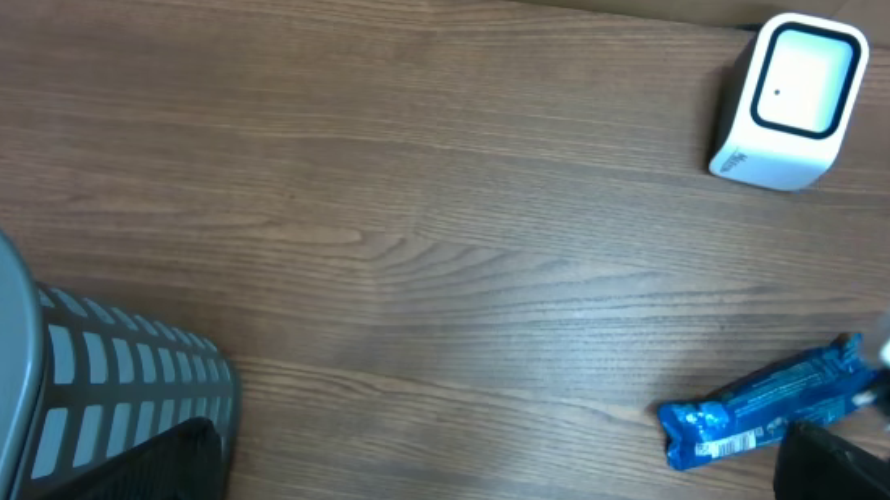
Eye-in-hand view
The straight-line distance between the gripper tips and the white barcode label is 39 centimetres.
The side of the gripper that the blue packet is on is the right.
